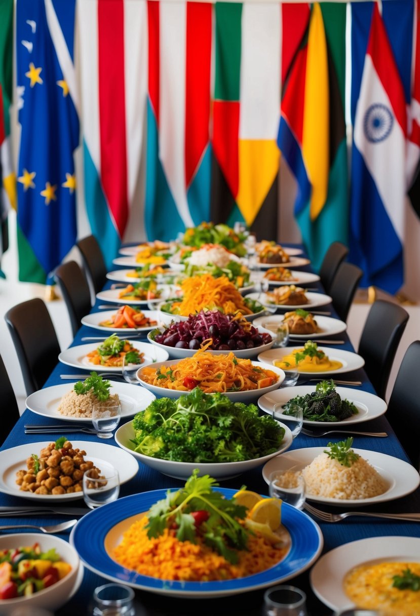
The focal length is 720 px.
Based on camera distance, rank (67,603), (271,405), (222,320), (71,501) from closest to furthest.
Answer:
(67,603) < (71,501) < (271,405) < (222,320)

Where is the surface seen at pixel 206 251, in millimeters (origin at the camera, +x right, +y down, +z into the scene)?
(-15, -278, 3518)

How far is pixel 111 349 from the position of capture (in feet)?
7.74

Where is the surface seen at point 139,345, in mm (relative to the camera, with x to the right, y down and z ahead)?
(-245, 129, 2471)

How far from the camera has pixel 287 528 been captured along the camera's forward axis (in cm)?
126

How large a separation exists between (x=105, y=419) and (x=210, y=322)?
0.69 meters

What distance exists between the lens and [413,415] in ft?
7.35

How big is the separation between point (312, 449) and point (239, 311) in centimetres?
83

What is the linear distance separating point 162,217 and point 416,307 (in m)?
2.39

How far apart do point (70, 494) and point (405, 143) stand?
5.16 metres

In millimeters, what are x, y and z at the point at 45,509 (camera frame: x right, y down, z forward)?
(-314, 385, 1366)

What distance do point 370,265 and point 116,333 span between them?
3.88 metres

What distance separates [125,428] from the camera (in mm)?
1620

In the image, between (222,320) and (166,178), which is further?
(166,178)

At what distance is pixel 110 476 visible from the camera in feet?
4.37

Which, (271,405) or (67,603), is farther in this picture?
(271,405)

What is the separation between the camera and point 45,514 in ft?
4.50

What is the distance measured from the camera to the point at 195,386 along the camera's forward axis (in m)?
1.83

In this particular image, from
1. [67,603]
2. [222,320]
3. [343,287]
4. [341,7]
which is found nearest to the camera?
[67,603]

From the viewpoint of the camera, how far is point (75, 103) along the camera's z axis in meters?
5.97

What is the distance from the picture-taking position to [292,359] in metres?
2.33

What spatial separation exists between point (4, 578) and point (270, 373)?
1.12 m

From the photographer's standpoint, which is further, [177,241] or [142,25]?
[142,25]
